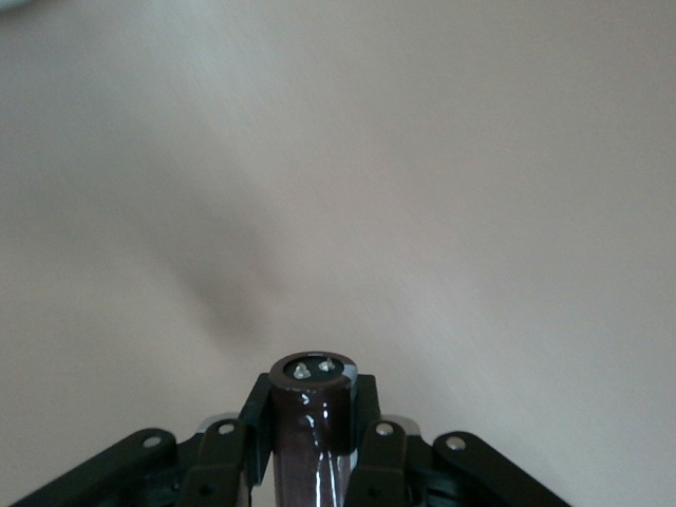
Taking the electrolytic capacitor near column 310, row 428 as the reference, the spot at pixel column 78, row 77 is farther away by eight centimetres.
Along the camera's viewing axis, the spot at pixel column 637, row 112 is twenty-five centimetres out.
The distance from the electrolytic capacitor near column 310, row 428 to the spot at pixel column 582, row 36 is twenty-six centimetres.
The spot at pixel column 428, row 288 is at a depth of twenty-five centimetres.
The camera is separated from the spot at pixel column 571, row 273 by twenty-six centimetres.
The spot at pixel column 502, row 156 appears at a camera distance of twenty-four centimetres.
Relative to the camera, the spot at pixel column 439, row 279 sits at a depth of twenty-five centimetres.
